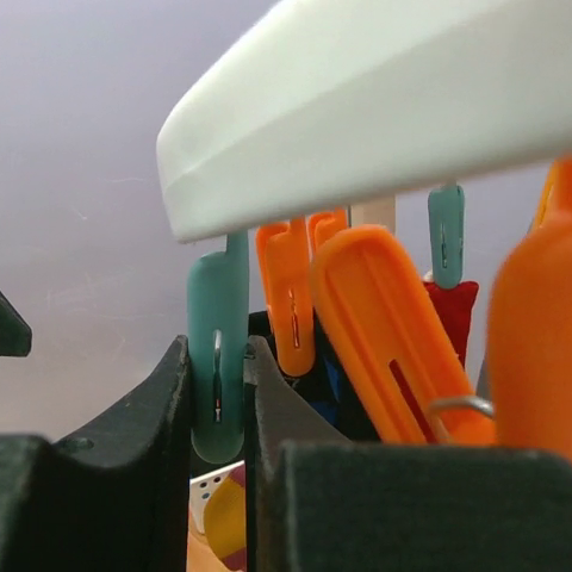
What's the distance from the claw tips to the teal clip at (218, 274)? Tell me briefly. Measured from the fingertips, the teal clip at (218, 274) is 3 centimeters away.
